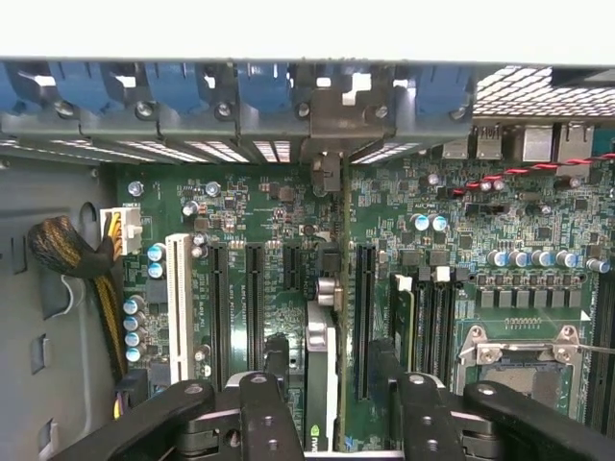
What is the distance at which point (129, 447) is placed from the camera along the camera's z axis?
2.94 inches

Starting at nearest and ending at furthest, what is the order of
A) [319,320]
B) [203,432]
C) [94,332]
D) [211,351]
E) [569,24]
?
[569,24], [203,432], [319,320], [94,332], [211,351]

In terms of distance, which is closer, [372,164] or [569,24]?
[569,24]

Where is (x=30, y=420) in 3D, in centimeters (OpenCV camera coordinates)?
(-11.0, 7.4, 14.9)

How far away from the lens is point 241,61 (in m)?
0.060

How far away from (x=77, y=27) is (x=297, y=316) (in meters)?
0.180

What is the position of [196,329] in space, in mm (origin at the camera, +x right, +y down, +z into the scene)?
(-62, 54, 214)

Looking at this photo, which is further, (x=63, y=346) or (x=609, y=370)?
(x=609, y=370)

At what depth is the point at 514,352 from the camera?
22.1cm

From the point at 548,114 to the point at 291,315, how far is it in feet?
0.531

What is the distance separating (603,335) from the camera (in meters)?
0.222

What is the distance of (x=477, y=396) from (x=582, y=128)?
0.155 metres

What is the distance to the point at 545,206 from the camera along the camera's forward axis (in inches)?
8.03

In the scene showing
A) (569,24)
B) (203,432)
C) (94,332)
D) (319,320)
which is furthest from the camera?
(94,332)

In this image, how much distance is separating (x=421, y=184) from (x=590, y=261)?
110 mm

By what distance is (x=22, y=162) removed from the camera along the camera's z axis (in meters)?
0.142

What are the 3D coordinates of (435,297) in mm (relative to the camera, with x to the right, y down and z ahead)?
(73, 35, 212)

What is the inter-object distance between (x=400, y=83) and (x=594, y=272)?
20.0 cm

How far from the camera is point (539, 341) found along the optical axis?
0.222m

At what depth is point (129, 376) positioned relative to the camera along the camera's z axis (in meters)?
0.208

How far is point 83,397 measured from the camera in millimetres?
184

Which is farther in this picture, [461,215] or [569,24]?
[461,215]

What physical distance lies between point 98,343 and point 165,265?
0.053 m
